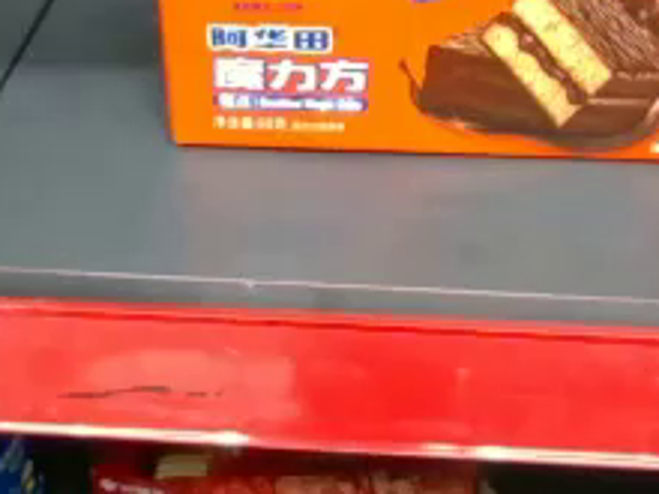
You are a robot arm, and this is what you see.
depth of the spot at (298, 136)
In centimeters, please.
about 32.4 cm
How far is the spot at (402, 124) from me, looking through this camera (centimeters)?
about 32.0 cm
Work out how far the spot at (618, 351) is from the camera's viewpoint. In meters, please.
about 0.264 m
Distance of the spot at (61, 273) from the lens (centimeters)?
about 27.9 cm
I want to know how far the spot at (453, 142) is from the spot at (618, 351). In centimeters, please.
about 9.3 cm
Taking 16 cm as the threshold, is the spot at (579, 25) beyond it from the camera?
yes
